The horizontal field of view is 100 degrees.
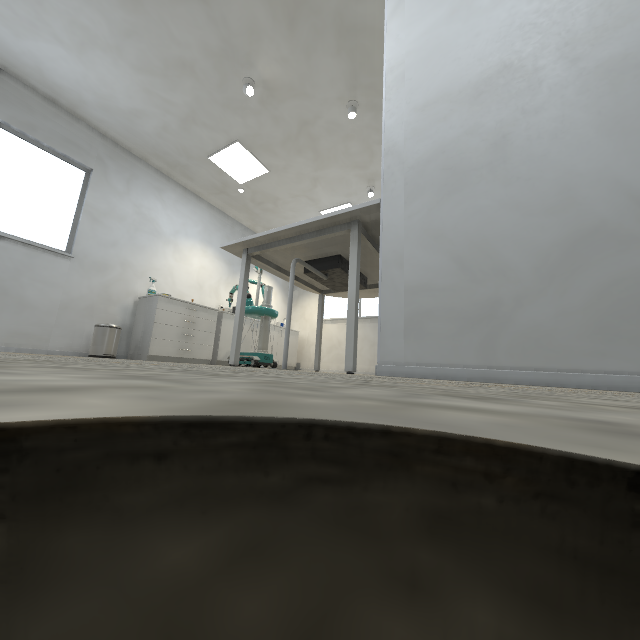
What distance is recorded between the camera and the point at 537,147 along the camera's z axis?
1.082m

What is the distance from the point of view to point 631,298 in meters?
0.862

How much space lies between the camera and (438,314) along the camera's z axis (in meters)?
1.155

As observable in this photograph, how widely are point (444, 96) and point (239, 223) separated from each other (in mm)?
4423

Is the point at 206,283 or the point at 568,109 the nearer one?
the point at 568,109

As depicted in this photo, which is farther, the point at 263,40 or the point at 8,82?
the point at 8,82

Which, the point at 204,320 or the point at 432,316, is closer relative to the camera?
the point at 432,316

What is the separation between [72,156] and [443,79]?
3.875 m

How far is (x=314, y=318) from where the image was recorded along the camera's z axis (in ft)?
19.480

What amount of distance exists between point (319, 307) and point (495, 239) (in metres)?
2.002

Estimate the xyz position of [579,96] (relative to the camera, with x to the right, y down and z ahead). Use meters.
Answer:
(1.004, -0.865, 1.041)

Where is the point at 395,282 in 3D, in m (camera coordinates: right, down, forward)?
(0.360, -0.179, 1.283)

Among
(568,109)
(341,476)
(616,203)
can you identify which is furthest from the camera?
(568,109)

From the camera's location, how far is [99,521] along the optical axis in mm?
89

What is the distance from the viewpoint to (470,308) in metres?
1.096

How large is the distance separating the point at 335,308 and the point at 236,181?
300.0cm

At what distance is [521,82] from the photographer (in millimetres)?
1162

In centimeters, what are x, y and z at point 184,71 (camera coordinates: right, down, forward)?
(-127.9, -234.5, 254.1)

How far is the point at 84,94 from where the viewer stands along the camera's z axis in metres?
2.825

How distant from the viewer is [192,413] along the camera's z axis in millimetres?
18

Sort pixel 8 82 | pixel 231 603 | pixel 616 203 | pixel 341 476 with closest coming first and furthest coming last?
pixel 231 603 < pixel 341 476 < pixel 616 203 < pixel 8 82

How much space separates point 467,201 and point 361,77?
2.186m
